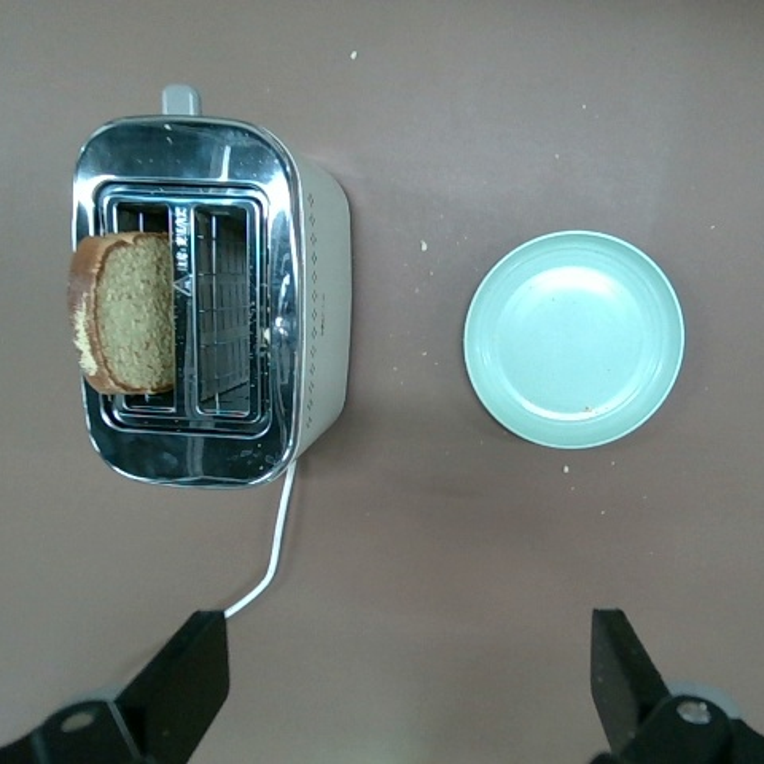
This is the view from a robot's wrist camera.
### Seen from the wrist camera, if a straight sideways move brings the gripper against the toaster, which side of the toaster, right or left, stays untouched?
Left.

### Suppose a toy car drives from the toaster straight to the photo's left side. Does it have to cross the middle of the photo?
No.

### If a printed copy of the photo were rotated by 180 degrees once, where would the blue plate @ (575, 335) be, right or left?
Left.

### Which side edge, right or left, could the blue plate @ (575, 335) reach only after the longer sideways trip?
Left.

